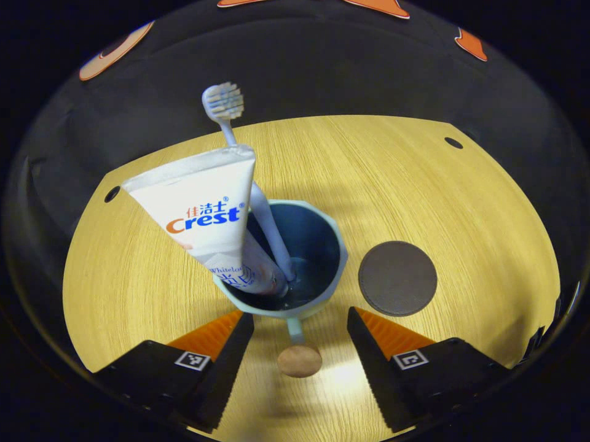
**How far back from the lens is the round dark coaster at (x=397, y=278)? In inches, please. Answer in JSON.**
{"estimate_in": 8.2}

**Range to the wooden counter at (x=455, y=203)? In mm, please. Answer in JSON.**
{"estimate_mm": 271}

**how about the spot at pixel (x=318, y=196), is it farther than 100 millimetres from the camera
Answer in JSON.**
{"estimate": true}

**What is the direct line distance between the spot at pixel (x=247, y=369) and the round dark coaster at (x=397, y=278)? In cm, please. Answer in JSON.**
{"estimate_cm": 21.7}

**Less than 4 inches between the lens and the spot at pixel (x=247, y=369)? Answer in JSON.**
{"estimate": false}

